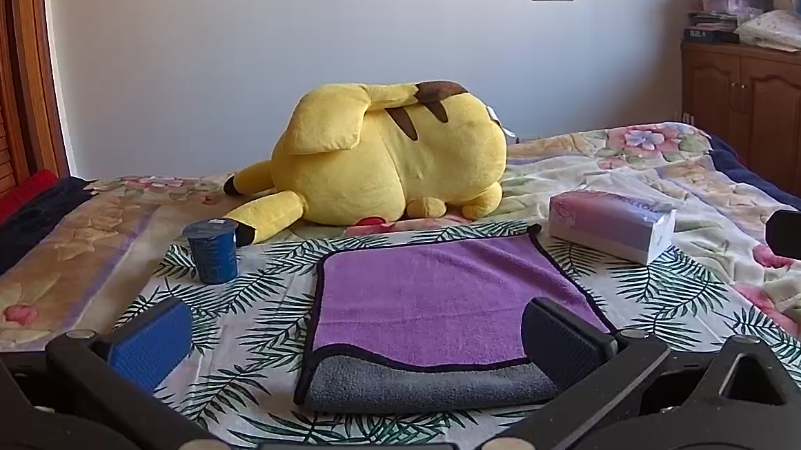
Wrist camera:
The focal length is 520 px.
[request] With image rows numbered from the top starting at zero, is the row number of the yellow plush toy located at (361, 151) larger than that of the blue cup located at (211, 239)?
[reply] no
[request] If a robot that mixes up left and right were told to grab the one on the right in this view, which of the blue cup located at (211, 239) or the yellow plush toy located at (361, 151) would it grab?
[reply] the blue cup
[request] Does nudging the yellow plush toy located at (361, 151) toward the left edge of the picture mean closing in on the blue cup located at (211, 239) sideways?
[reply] yes
